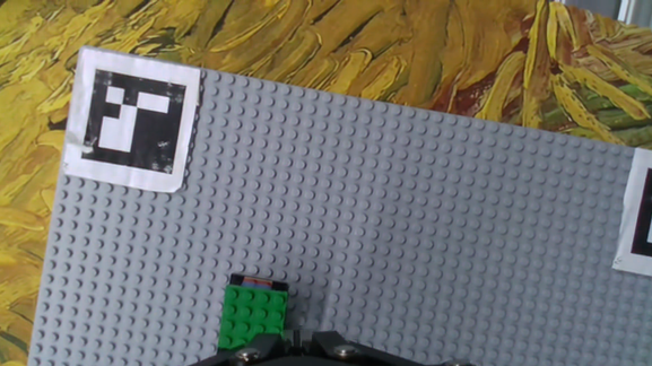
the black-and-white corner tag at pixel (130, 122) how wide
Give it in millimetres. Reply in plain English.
67 mm or so.
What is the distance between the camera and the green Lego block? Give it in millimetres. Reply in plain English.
Approximately 266 mm.
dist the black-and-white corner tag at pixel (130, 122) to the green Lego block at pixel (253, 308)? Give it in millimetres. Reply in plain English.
approx 123 mm
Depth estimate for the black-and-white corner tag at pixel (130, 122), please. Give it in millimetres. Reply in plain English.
Roughly 283 mm from the viewpoint.
